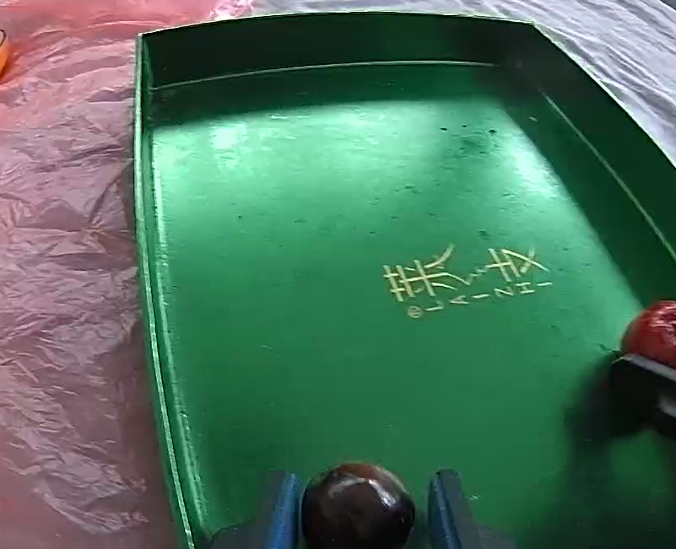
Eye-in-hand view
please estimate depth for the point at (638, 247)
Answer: Roughly 20.1 centimeters.
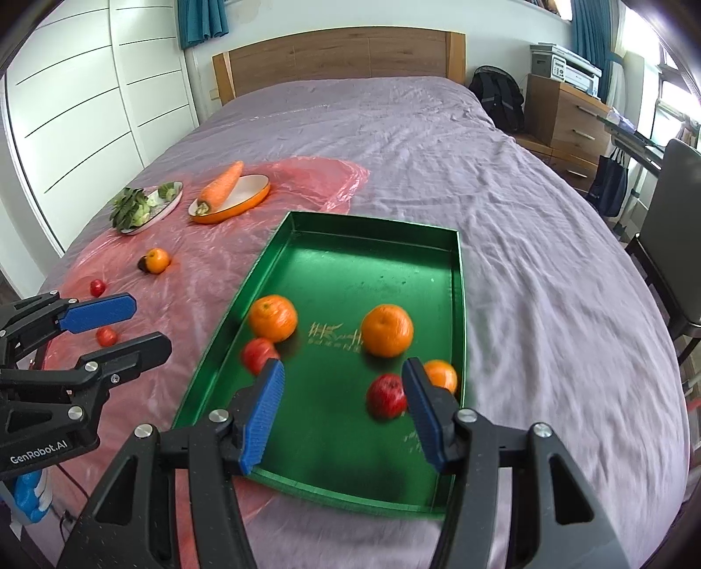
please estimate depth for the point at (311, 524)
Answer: Roughly 14.3 centimeters.
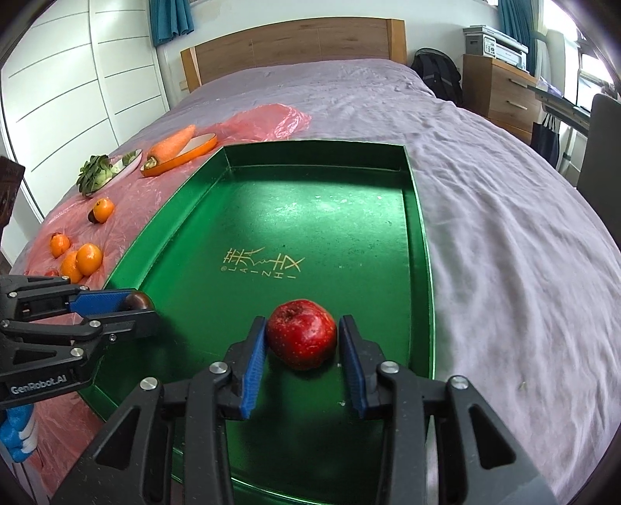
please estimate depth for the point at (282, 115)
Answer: Roughly 30.7 centimeters.
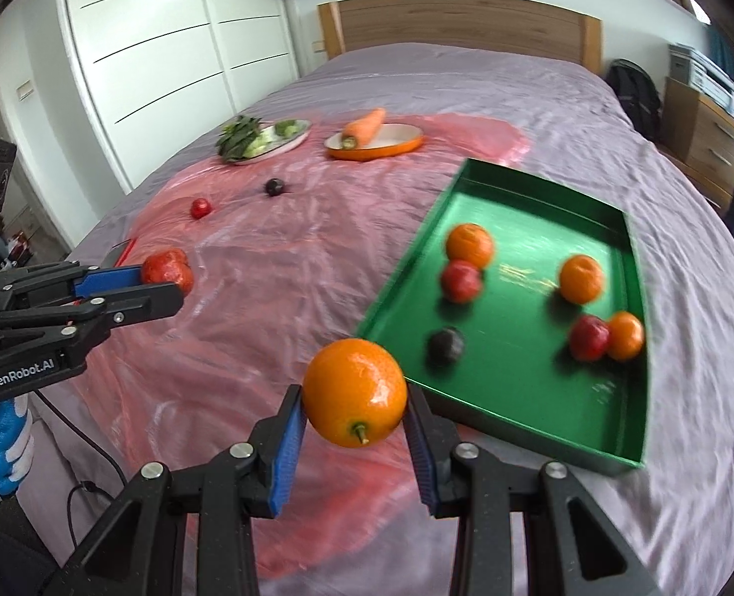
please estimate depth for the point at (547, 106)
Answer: Roughly 65.4 centimeters.
